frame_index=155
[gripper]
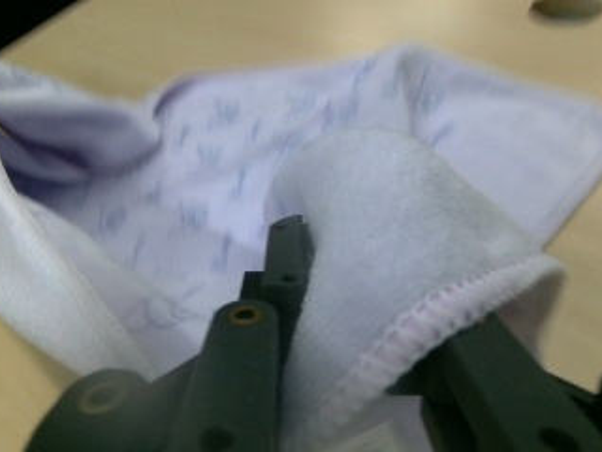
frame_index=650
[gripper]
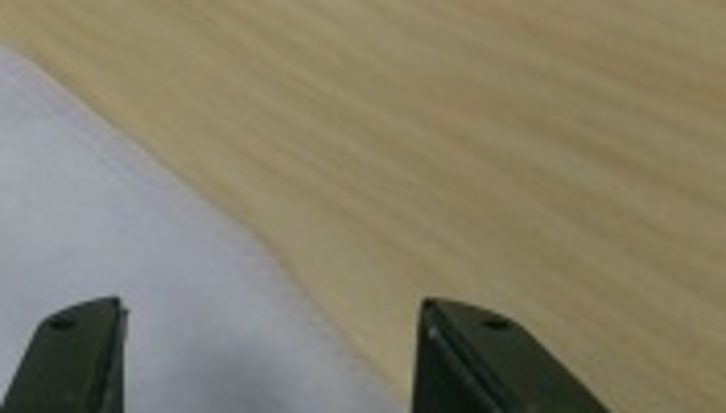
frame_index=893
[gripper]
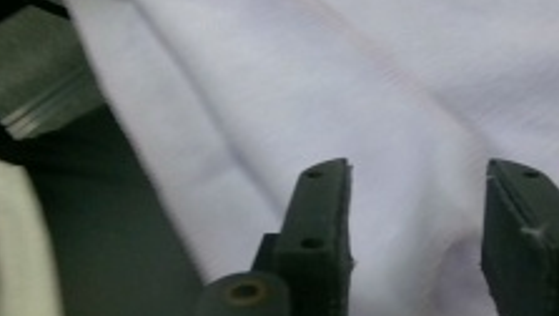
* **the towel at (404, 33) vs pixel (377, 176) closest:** pixel (377, 176)
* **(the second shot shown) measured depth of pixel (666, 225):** 15.6 cm
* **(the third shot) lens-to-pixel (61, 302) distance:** 27.3 cm
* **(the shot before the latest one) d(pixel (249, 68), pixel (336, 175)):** 3.0 cm
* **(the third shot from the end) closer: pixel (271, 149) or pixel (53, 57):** pixel (271, 149)
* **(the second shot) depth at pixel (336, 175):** 16.0 cm
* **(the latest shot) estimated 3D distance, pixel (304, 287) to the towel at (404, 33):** 17.0 cm
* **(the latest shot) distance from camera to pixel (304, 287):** 7.5 cm
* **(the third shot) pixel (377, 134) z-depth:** 19.8 cm
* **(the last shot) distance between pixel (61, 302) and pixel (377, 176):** 17.1 cm
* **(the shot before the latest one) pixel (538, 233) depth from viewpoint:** 15.4 cm
